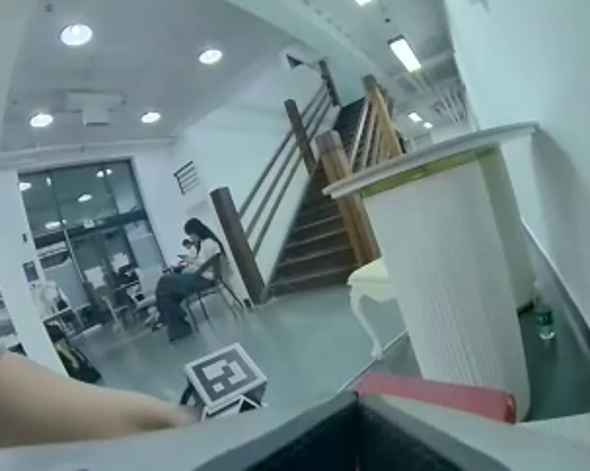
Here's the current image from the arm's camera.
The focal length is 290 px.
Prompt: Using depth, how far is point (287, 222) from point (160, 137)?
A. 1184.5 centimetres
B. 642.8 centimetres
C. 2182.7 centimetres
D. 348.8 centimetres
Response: B

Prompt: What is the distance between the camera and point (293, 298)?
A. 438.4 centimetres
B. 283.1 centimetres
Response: B

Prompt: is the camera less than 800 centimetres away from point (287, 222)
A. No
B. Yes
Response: B

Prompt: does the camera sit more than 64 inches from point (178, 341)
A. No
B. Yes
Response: B

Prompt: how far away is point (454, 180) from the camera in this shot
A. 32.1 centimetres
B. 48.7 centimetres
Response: B

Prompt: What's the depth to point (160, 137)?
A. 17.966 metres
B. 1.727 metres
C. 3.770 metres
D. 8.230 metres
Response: D

